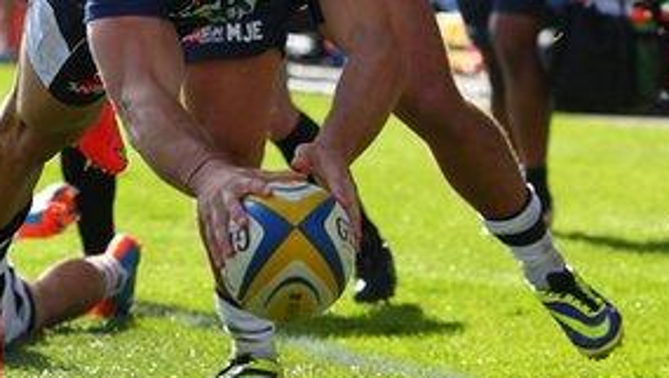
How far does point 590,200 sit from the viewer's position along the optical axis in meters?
12.1

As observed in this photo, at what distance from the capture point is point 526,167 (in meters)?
10.6

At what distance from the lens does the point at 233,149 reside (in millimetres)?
6649

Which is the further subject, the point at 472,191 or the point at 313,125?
the point at 313,125

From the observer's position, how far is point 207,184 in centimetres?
557

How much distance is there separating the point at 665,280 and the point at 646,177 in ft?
12.4

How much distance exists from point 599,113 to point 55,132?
34.3 feet

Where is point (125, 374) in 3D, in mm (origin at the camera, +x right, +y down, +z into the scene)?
(-530, 471, 7595)

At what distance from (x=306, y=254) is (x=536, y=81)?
530cm

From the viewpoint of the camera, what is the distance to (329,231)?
556 cm

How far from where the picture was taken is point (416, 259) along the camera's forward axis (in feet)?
33.3

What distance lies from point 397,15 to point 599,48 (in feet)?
33.1

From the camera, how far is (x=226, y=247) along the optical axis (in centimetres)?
551

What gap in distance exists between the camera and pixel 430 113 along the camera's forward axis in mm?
7060

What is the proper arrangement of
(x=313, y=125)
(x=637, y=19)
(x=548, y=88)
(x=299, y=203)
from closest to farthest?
(x=299, y=203)
(x=313, y=125)
(x=548, y=88)
(x=637, y=19)

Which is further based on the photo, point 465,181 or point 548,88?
point 548,88

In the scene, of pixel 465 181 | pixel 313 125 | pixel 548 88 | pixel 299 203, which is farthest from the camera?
pixel 548 88

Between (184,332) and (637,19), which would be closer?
(184,332)

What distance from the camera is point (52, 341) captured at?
323 inches

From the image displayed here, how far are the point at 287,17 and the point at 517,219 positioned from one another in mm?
1014

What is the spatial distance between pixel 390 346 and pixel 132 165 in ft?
17.9

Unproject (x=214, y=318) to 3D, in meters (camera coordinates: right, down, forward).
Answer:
(-0.35, 0.38, 8.69)

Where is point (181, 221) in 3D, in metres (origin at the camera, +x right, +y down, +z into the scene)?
(-0.59, 0.13, 11.51)
